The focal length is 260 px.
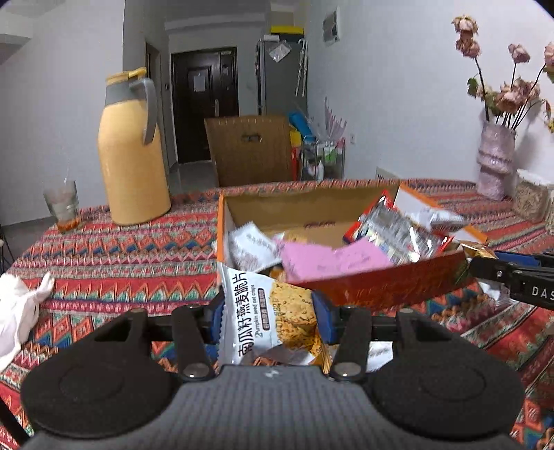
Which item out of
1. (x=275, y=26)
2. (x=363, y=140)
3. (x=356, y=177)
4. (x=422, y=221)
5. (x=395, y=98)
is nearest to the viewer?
(x=422, y=221)

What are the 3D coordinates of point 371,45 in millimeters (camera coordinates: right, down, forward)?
(640, -1210, 1270)

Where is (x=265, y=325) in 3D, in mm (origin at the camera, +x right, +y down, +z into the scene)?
(-4, 48, 127)

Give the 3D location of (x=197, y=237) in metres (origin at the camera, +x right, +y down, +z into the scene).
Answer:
(-0.125, 0.010, 0.416)

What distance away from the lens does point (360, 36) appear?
1.361 meters

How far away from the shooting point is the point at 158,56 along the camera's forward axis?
2955 millimetres

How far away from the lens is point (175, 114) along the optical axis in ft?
13.398

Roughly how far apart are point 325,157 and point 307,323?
1.927 metres

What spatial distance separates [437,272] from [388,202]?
134 millimetres

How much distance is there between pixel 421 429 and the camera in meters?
0.033

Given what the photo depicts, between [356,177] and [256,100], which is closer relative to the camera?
[356,177]

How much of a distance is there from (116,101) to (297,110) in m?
2.748

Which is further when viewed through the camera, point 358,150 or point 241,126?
point 358,150

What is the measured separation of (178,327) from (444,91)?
1269 millimetres

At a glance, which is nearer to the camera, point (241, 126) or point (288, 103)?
point (241, 126)

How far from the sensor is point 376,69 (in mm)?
1307

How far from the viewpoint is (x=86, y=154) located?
213.0 centimetres

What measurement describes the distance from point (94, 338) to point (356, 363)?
0.274 feet

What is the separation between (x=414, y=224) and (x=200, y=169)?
407.7 cm

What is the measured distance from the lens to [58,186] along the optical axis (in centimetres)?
41.1

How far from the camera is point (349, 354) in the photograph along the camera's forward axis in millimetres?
67

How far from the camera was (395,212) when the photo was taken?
0.316 metres

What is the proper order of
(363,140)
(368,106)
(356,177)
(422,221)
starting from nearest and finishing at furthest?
(422,221)
(368,106)
(363,140)
(356,177)
